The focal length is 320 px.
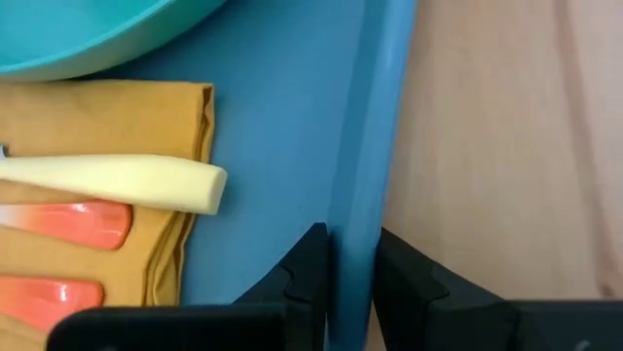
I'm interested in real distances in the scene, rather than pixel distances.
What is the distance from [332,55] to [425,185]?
2.35 inches

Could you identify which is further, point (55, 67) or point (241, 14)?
point (241, 14)

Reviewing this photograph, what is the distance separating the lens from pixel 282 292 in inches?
2.45

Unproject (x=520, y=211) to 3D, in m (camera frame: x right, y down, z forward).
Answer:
(0.067, 0.010, 0.101)

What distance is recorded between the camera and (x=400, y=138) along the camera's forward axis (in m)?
0.113

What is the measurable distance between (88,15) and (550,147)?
0.635 feet

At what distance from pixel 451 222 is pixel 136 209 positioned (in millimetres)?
109

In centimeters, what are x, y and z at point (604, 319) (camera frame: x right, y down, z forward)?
(3.3, 1.6, 3.5)

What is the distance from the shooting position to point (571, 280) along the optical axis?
0.312ft

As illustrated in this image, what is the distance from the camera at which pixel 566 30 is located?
0.110 meters

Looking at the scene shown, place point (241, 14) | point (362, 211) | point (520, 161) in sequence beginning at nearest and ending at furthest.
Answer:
point (362, 211)
point (520, 161)
point (241, 14)

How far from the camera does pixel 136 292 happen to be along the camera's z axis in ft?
0.348

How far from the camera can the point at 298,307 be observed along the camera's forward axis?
0.181 ft

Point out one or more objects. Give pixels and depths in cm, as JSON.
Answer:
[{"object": "mustard-yellow napkin", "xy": [116, 111], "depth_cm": 11.8}]

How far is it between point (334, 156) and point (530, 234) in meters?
0.068

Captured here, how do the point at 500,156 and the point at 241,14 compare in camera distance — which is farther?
the point at 241,14

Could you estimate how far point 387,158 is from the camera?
8.5 cm

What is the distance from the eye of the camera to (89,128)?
0.119 meters
